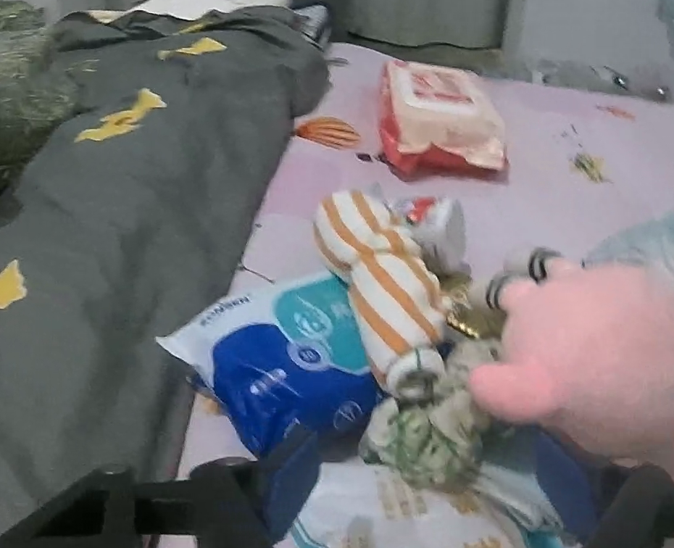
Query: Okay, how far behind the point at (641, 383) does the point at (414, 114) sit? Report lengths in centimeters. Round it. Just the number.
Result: 31
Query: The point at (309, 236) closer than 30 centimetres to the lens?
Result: No
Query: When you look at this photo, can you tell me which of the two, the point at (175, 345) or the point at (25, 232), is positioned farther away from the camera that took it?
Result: point at (25, 232)
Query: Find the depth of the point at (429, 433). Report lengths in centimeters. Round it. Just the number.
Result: 22
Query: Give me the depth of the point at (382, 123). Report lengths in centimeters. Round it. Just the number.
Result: 49
